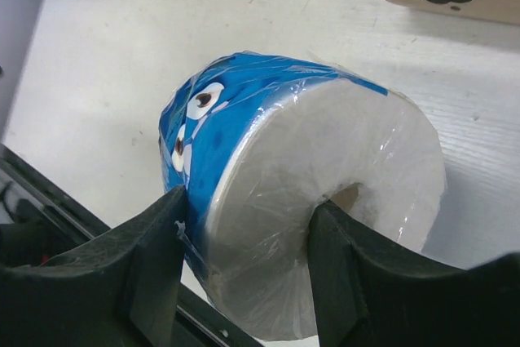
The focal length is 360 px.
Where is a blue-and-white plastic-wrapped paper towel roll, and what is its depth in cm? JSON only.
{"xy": [270, 143], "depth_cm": 11.2}
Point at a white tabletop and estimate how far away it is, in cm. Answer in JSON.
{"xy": [156, 46], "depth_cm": 42.8}
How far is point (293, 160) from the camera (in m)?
0.12
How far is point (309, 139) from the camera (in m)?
0.12
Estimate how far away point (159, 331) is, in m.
0.10
